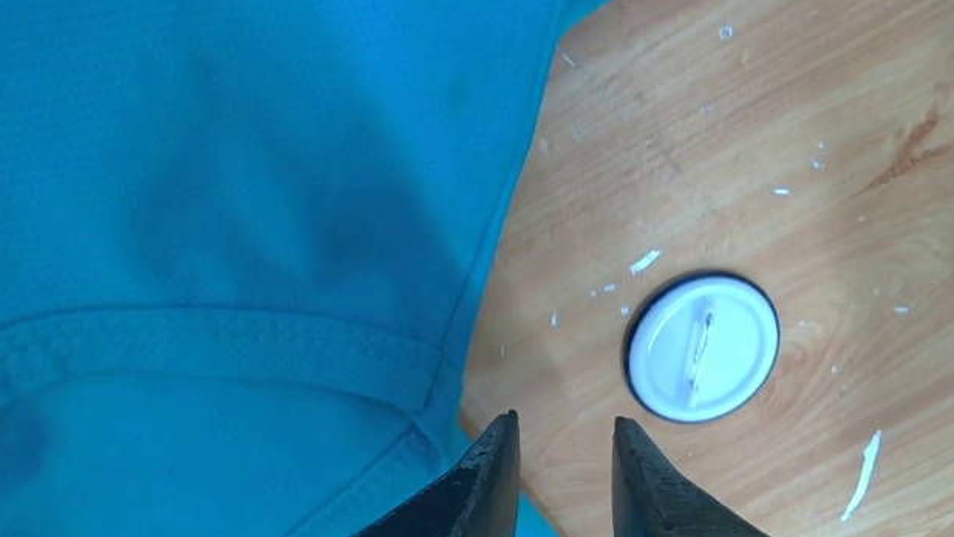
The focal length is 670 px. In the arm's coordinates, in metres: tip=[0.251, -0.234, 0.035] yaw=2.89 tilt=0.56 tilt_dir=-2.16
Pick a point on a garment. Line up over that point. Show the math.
Garment: pixel (215, 152)
Spot straight below the gripper: (545, 384)
Error right in the picture: about -0.063 m
Error up in the picture: about 0.060 m
Picture right, in the arm's axes = (cos(yaw), sin(yaw)) = (cos(2.89), sin(2.89)) = (-0.969, 0.249)
Picture up, in the arm's axes = (-sin(yaw), cos(yaw)) = (-0.249, -0.969)
Move = error right * picture right + error up * picture up = -0.063 * (-0.969, 0.249) + 0.060 * (-0.249, -0.969) = (0.046, -0.074) m
New position = tip + move = (0.251, -0.234) + (0.046, -0.074) = (0.297, -0.308) m
Length of the move = sqrt(0.046^2 + (-0.074)^2) = 0.087 m
Lined up already (within 0.02 m)? 0.087 >= 0.02, so no
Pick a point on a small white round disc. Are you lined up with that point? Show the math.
Small white round disc: pixel (702, 344)
Spot straight below the gripper: (545, 384)
Error right in the picture: about 0.041 m
Error up in the picture: about 0.009 m
Picture right, in the arm's axes = (cos(yaw), sin(yaw)) = (cos(2.89), sin(2.89)) = (-0.969, 0.249)
Picture up, in the arm's axes = (-sin(yaw), cos(yaw)) = (-0.249, -0.969)
Move = error right * picture right + error up * picture up = 0.041 * (-0.969, 0.249) + 0.009 * (-0.249, -0.969) = (-0.042, 0.001) m
New position = tip + move = (0.251, -0.234) + (-0.042, 0.001) = (0.209, -0.233) m
Length of the move = sqrt((-0.042)^2 + 0.001^2) = 0.042 m
Lined up (within 0.02 m)? 0.042 >= 0.02, so no
